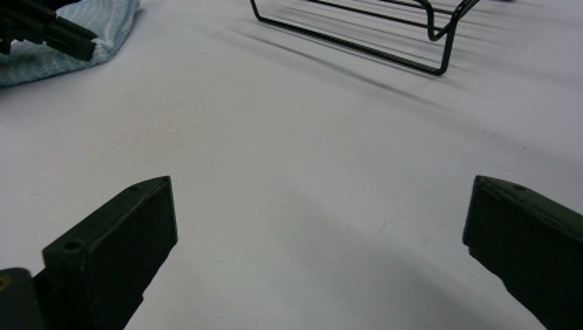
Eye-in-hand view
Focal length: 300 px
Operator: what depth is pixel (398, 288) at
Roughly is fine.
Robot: Pixel (398, 288) sits about 12 cm away.
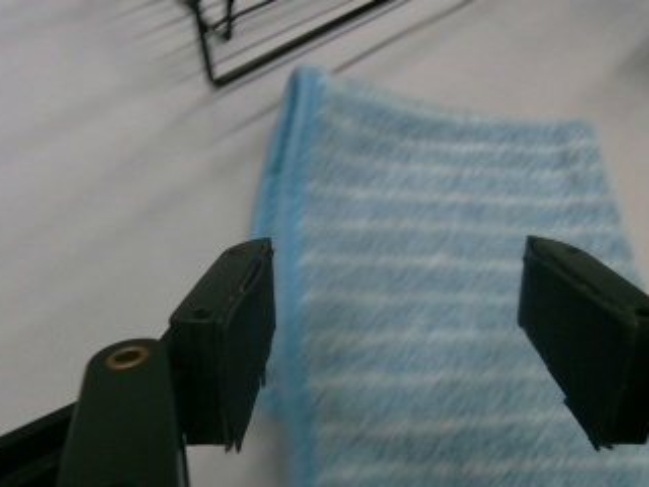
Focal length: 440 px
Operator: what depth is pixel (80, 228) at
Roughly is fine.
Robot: Pixel (80, 228) sits about 18 cm away.
